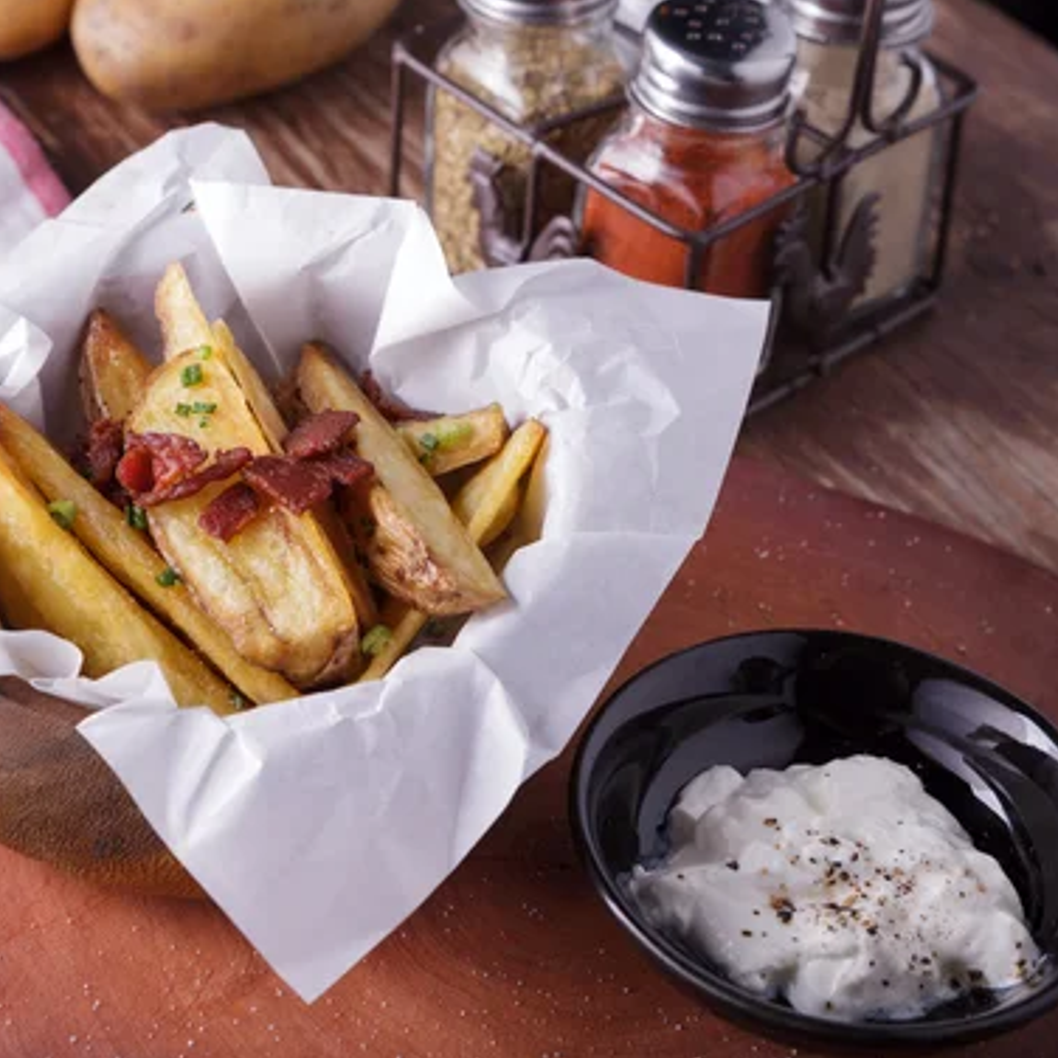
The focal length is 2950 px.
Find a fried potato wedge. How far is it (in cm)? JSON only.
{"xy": [263, 555], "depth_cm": 61.3}
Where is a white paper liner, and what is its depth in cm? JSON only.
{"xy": [353, 744], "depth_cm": 58.1}
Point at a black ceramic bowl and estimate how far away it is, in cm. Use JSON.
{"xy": [825, 727], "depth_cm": 65.6}
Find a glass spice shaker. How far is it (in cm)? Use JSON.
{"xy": [699, 144], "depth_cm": 75.6}
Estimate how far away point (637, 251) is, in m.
0.770
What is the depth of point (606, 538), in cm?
62.1
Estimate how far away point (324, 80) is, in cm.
95.6
